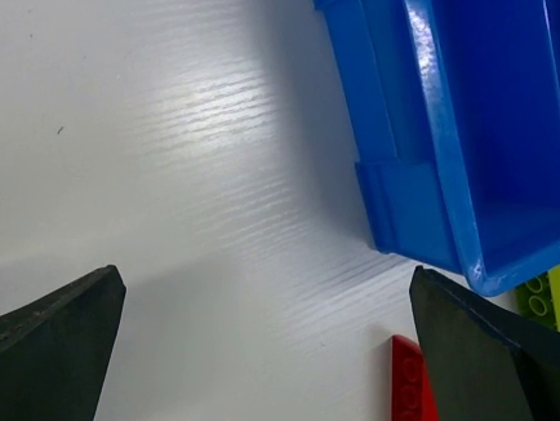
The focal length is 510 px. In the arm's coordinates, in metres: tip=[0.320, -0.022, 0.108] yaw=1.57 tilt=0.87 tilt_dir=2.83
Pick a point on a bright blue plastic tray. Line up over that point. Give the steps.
Bright blue plastic tray: pixel (512, 41)
Spot straight below the gripper: (201, 245)
Gap right in the image ≈ 0.153 m
Gap up in the image ≈ 0.100 m
Image right, in the arm's axes = (cos(yaw), sin(yaw)) = (cos(1.57), sin(1.57)) = (0.001, 1.000)
Image up, in the arm's axes = (-sin(yaw), cos(yaw)) = (-1.000, 0.001)
Move = gap right × image right + gap up × image up = 0.153 × (0.001, 1.000) + 0.100 × (-1.000, 0.001) = (-0.100, 0.153) m
Goal = tip + move = (0.320, -0.022) + (-0.100, 0.153) = (0.220, 0.131) m
Length of the move = √((-0.100)² + 0.153²) = 0.183 m
Already lined up (within 0.02 m)? 0.183 ≥ 0.02, so no
